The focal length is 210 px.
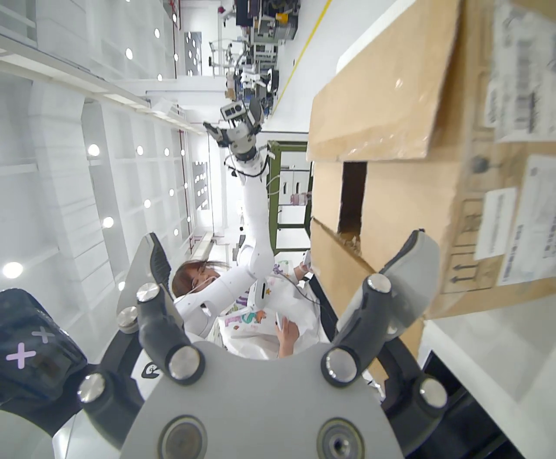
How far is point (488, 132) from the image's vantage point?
4.45 inches

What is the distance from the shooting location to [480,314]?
0.787ft

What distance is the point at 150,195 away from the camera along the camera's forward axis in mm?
6120

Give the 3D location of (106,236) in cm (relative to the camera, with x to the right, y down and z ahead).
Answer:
(-392.6, 34.5, 480.9)

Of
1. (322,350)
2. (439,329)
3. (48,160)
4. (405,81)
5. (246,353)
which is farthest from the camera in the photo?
(48,160)

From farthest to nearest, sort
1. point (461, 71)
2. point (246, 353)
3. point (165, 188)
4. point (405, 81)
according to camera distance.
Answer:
1. point (165, 188)
2. point (246, 353)
3. point (405, 81)
4. point (461, 71)

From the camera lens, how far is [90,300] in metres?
4.244

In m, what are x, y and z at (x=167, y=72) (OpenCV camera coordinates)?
(-3.169, -4.550, 6.038)

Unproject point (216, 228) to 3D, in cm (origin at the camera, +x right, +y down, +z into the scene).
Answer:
(-197.6, 22.9, 744.9)

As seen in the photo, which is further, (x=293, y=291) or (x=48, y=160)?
(x=48, y=160)

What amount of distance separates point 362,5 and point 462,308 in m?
2.463

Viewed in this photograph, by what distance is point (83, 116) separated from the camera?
14.360 ft

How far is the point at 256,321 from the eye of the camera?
921 millimetres

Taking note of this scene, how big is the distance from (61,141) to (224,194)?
435.9 centimetres

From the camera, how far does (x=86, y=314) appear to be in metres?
4.125

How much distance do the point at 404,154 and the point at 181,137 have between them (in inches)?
349.93

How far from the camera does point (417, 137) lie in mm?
138

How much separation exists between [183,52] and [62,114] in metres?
4.016

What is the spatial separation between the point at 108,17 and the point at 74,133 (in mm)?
2702

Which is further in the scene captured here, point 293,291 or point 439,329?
point 293,291

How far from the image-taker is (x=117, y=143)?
5.106 metres

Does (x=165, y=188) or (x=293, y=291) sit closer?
(x=293, y=291)

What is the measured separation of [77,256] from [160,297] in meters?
5.695
